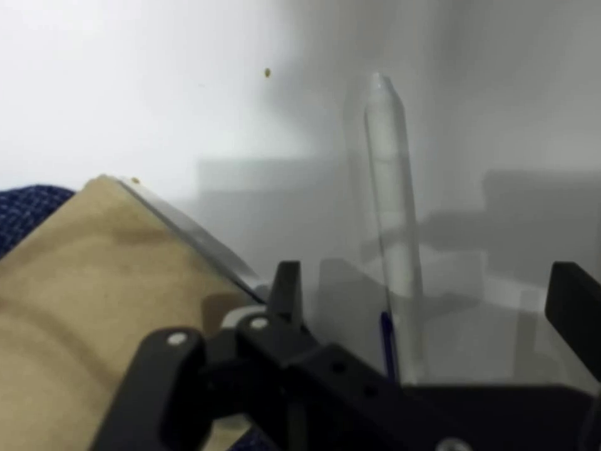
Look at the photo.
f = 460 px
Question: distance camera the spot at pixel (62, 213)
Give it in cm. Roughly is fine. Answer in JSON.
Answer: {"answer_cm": 15}

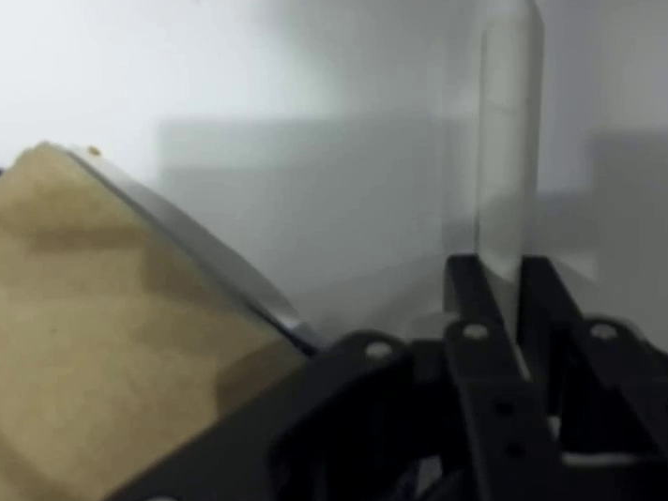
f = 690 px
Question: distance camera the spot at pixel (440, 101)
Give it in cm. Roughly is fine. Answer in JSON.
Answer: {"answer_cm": 16}

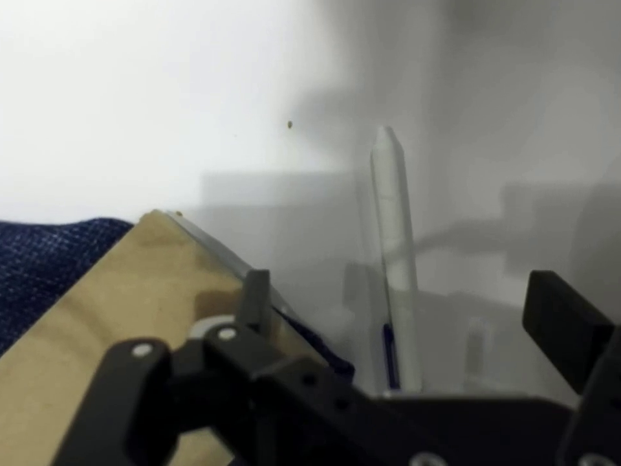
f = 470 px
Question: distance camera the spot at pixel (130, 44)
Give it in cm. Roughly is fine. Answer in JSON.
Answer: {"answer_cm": 19}

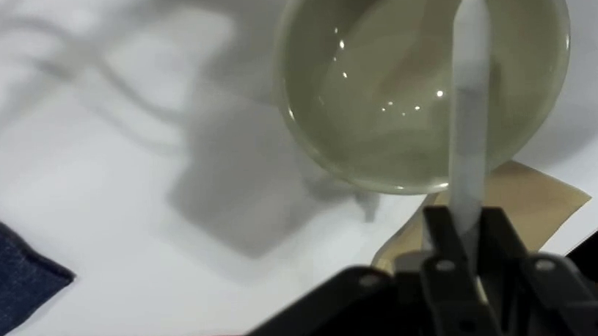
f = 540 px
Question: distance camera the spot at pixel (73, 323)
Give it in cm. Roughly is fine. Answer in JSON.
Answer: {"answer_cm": 40}

